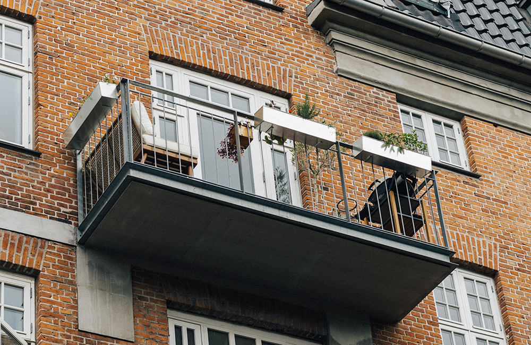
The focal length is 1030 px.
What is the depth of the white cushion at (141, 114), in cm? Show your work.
Opposite edges: (135, 100), (150, 134)
Real span ≈ 41.6 cm
Span in pixels = √((150 − 135)² + (134 − 100)²) = 37 px
Depth = focal length × real span / span in pixels = 1030 × 41.6 / 37 = 1158.1 cm
